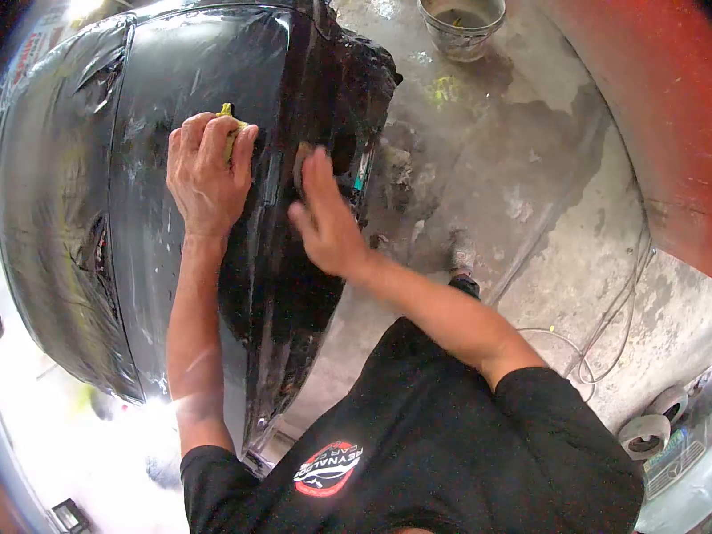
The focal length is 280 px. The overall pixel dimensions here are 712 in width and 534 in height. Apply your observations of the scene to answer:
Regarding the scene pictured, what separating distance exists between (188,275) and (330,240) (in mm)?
177

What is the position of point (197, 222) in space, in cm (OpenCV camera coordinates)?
(-16.7, -4.7, 25.0)

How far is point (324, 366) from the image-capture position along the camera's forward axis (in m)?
1.889

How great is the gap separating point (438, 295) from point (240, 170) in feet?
0.885

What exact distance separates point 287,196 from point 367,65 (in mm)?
444

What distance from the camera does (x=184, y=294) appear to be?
26.6 cm

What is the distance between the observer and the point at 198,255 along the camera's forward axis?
0.847 ft

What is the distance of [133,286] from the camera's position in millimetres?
388

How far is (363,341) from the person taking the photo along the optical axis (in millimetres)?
1558

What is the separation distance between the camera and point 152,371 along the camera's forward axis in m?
0.483

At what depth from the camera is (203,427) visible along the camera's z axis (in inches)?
9.54

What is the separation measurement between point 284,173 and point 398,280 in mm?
192

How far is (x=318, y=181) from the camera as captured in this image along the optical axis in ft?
1.127

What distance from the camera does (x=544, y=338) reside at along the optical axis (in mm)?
1259

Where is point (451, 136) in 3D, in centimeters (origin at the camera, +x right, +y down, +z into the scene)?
(40.4, -57.4, 104.9)

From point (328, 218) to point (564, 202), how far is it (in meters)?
1.167

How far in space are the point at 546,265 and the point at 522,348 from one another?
1.063 meters

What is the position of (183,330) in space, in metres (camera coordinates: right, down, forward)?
(-0.198, 0.069, 0.262)
